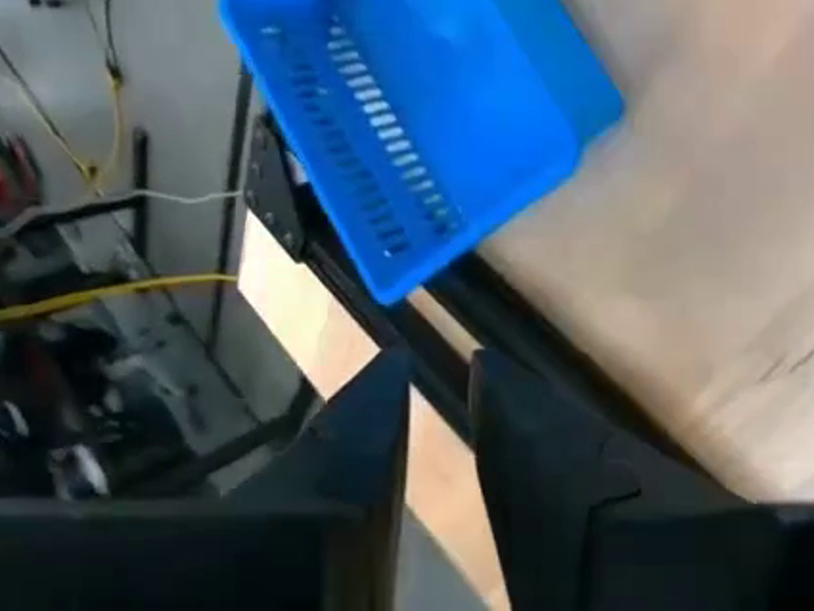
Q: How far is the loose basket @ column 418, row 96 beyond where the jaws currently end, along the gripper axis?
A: About 0.200 m.
